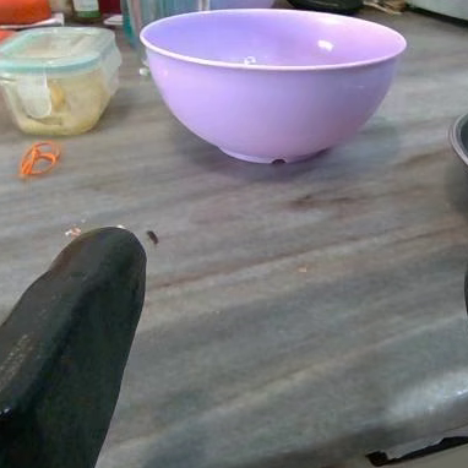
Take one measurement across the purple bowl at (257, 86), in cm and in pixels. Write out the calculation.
Actual size ≈ 11.6 cm
Edges: (156, 86), (390, 86)
Size in pixels = 390 - 156 = 234 px
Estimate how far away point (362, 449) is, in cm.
13.9
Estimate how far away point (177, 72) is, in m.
0.227
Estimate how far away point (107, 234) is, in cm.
9.3
